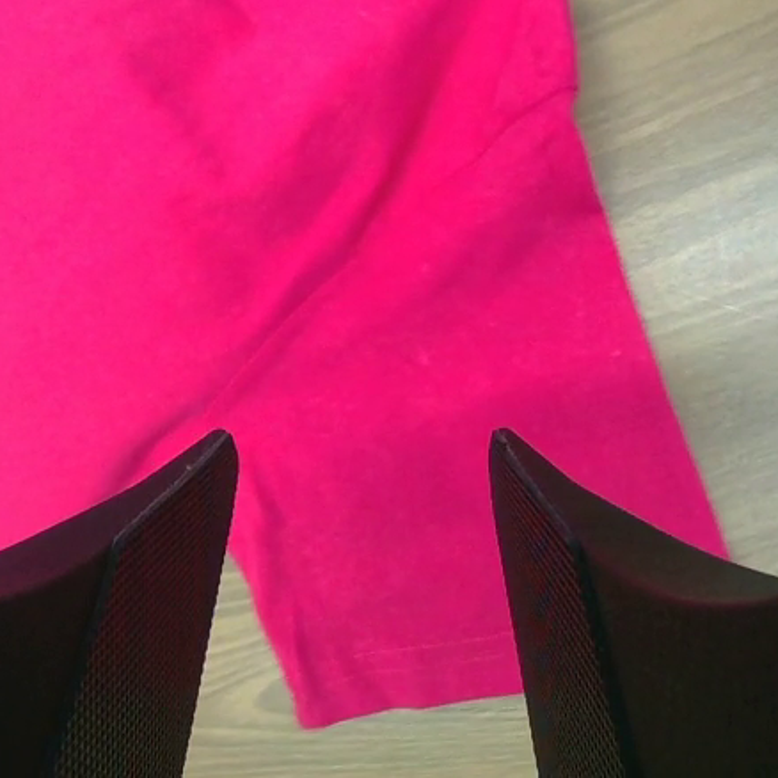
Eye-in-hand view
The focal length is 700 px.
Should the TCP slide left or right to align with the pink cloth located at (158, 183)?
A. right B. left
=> B.
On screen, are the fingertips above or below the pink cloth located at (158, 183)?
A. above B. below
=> B.
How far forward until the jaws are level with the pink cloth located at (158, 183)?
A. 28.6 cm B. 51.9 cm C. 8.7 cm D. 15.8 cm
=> D.
